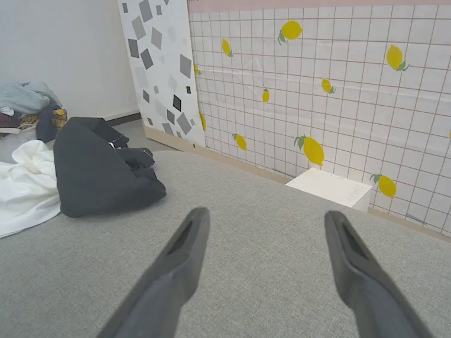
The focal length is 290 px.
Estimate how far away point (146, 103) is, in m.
1.552
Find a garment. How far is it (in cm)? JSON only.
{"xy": [18, 205], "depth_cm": 36.9}
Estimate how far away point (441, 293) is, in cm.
27.2
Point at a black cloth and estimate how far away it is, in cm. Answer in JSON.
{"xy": [107, 181], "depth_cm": 37.4}
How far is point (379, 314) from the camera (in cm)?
7.0
